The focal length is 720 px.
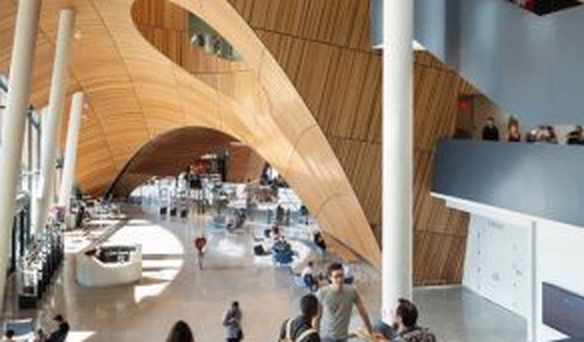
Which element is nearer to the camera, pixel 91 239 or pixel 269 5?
pixel 269 5

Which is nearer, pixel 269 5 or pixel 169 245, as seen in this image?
pixel 269 5

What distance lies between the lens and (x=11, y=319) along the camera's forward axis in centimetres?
1465

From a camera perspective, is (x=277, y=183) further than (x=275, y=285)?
Yes

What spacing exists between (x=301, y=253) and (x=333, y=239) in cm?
177

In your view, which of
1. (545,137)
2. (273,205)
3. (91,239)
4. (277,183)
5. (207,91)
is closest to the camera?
(545,137)

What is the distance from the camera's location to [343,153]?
1425 centimetres

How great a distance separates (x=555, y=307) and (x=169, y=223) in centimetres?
2085

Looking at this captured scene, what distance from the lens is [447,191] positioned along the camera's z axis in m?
13.5

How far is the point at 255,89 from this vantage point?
1743 centimetres

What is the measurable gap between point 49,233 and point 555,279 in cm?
1433

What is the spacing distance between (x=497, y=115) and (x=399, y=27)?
8.30 meters

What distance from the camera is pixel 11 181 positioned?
13.8m

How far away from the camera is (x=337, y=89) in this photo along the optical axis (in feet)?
45.7

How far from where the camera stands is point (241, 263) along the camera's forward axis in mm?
20473

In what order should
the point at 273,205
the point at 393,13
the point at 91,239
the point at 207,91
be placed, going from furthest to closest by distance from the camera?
the point at 273,205
the point at 91,239
the point at 207,91
the point at 393,13

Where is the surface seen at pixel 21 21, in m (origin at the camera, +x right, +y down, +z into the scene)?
(-5.14, -2.85, 13.76)

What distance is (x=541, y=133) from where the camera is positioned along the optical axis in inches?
508

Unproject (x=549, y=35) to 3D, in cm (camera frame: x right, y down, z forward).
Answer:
(302, -160, 836)

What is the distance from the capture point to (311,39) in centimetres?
1351

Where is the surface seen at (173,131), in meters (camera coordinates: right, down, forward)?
(-5.14, -1.74, 31.28)

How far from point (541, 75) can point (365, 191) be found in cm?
637

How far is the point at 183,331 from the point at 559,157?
5629 mm
